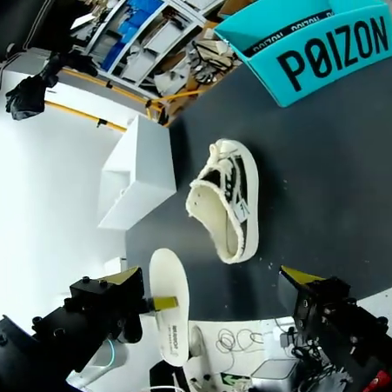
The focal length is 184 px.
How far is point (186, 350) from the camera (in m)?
0.26
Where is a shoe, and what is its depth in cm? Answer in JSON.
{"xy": [228, 200], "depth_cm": 29.8}
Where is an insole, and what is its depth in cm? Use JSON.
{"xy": [168, 276], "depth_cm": 31.5}
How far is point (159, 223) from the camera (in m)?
0.58
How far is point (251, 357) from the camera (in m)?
0.98
